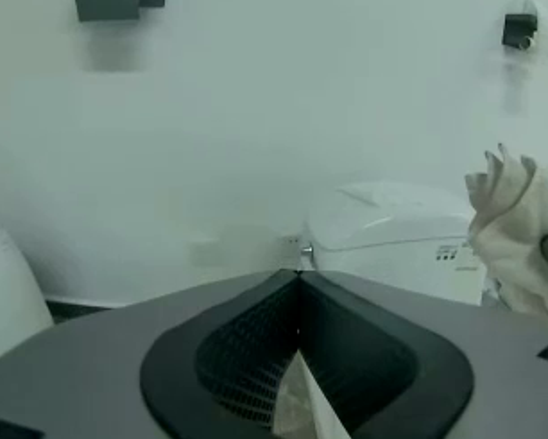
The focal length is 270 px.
Looking at the spot at column 461, row 242 and the spot at column 496, row 138, the one further back is the spot at column 496, row 138.
Looking at the spot at column 498, row 174 and the spot at column 248, row 235, the one further back is the spot at column 248, row 235.
Looking at the spot at column 226, row 253 and the spot at column 273, row 13, the one further back is the spot at column 226, row 253.
The camera sees the spot at column 520, row 47 at a depth of 21 inches.
The distance from the spot at column 498, row 174 to the spot at column 226, row 253 is 30 inches.
